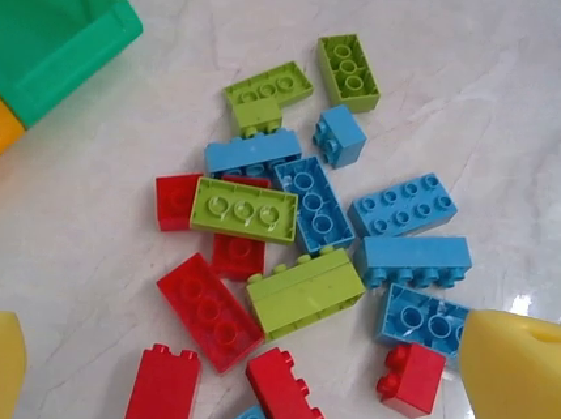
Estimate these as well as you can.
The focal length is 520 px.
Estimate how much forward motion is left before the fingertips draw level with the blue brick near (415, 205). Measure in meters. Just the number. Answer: 0.218
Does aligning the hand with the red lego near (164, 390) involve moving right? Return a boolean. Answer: False
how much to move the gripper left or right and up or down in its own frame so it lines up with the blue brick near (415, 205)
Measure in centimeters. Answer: right by 11.7, down by 11.2
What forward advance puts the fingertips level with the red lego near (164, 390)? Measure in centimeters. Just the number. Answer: 11.4
